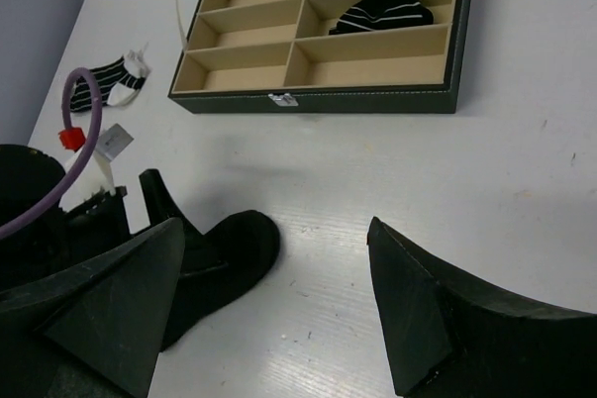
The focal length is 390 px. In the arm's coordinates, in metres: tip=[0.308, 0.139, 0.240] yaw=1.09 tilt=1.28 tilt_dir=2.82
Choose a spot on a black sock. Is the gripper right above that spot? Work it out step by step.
Black sock: pixel (249, 247)
Spot straight below the gripper: (411, 284)
Error right in the image: about -0.155 m
Error up in the image: about 0.044 m
Image right, in the arm's axes = (cos(yaw), sin(yaw)) = (cos(1.09), sin(1.09)) = (0.462, 0.887)
Image up, in the arm's axes = (-sin(yaw), cos(yaw)) = (-0.887, 0.462)
Move = error right * image right + error up * image up = -0.155 * (0.462, 0.887) + 0.044 * (-0.887, 0.462) = (-0.111, -0.117) m
New position = tip + move = (0.308, 0.139) + (-0.111, -0.117) = (0.197, 0.022) m
Distance to move = sqrt((-0.111)^2 + (-0.117)^2) = 0.161 m
Lined up (within 0.02 m)? 0.161 >= 0.02, so no
